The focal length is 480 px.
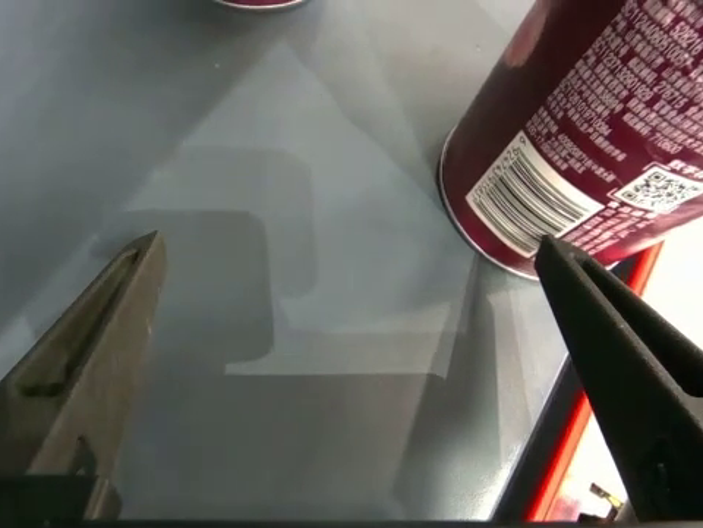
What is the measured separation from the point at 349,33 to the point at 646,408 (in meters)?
0.14

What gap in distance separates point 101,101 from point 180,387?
0.09 metres

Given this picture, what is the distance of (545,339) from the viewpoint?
0.14 meters

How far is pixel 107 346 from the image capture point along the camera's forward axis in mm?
87

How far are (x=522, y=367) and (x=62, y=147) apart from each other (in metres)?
0.15

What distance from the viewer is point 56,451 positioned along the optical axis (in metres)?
0.07

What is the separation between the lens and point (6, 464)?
0.06 metres

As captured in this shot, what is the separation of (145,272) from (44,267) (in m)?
0.04

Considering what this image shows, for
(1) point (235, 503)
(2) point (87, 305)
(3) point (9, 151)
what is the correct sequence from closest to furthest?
(2) point (87, 305) → (1) point (235, 503) → (3) point (9, 151)

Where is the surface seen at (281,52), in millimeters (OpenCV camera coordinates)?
(-23, -70, 160)

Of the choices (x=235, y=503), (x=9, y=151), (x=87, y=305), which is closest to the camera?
(x=87, y=305)

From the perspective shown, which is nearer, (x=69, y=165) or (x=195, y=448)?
(x=195, y=448)

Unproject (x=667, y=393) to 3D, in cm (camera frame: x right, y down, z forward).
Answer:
(5.2, 2.1, 8.2)

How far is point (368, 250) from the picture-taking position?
139 mm

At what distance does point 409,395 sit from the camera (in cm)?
12.6

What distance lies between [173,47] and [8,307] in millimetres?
95

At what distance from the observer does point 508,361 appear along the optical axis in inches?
5.29

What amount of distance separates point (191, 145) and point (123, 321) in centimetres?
6.9

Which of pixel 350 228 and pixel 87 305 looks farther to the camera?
pixel 350 228

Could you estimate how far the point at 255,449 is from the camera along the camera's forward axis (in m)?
0.12

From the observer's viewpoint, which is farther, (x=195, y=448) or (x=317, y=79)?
(x=317, y=79)

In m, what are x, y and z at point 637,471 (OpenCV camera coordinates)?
(0.051, 0.037, 0.089)

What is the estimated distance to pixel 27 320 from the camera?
0.395 ft
